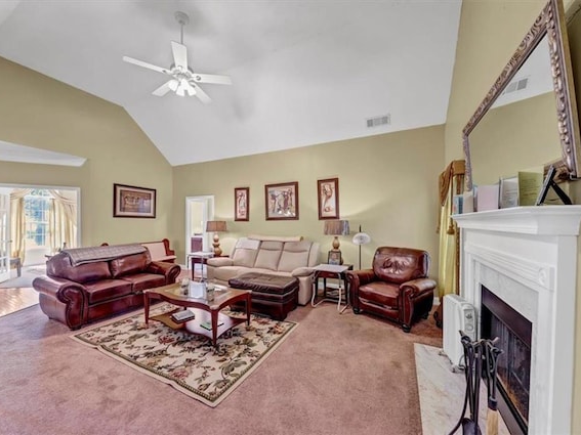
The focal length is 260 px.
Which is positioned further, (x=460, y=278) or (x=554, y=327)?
(x=460, y=278)

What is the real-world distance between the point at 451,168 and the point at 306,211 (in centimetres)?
268

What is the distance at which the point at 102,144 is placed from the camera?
18.1 feet

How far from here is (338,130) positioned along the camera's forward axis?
478cm

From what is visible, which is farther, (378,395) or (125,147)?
(125,147)

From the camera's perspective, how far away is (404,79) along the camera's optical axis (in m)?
3.78

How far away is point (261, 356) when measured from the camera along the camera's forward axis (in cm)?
250

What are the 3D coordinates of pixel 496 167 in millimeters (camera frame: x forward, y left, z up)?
(1983, -1553, 378)

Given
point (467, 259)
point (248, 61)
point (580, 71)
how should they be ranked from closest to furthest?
point (580, 71), point (467, 259), point (248, 61)

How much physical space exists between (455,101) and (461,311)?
2.78 metres

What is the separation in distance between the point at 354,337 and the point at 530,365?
1.68 m

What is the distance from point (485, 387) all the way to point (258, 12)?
4.36 meters

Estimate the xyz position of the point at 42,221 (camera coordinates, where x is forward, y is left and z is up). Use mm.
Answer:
(7467, 7351, -126)

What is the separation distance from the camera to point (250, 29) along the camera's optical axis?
333 centimetres

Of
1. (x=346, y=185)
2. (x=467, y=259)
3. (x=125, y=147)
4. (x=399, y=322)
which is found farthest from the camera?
(x=125, y=147)

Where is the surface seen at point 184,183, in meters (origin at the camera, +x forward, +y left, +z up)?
(6.92, 2.87, 0.91)

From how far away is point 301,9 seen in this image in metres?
3.01

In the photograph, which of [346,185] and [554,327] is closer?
[554,327]

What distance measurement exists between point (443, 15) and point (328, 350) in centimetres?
396

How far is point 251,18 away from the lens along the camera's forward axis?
316 centimetres

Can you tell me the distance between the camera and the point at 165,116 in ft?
18.6

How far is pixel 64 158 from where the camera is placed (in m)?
4.99

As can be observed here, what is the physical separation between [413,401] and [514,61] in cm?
241
